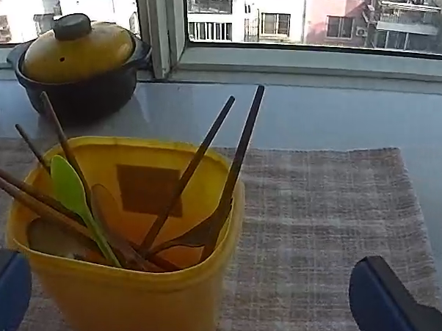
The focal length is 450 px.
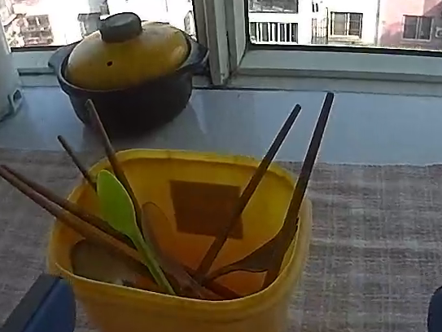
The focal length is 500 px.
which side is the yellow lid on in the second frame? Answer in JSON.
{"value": "left"}
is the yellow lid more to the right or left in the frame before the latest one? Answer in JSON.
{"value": "left"}
